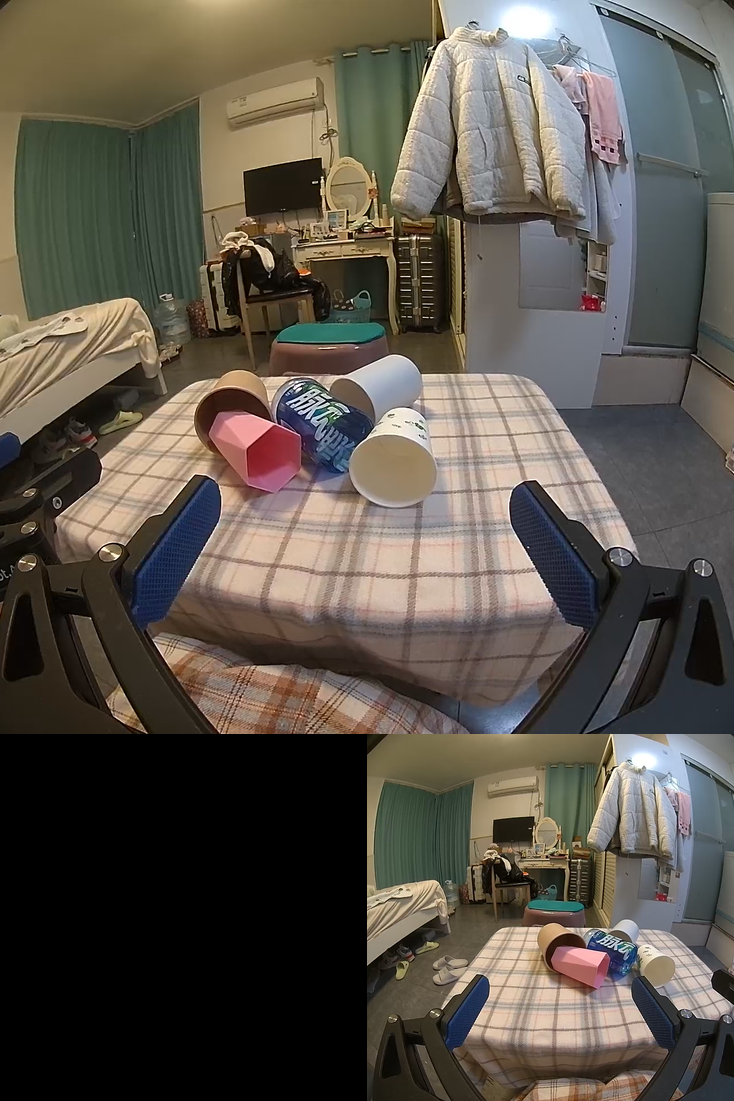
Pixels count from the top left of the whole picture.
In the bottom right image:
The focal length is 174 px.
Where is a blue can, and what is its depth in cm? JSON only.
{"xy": [613, 954], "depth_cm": 31.8}
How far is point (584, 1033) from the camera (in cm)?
21.2
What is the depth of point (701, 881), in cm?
123.7
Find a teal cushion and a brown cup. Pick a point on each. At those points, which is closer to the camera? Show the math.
Teal cushion: at (556, 906), depth ~ 95.8 cm
Brown cup: at (555, 940), depth ~ 34.0 cm
Depths: 34.0 < 95.8
Answer: brown cup
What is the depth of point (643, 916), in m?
1.373
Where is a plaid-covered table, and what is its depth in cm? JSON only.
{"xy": [538, 1016], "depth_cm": 24.0}
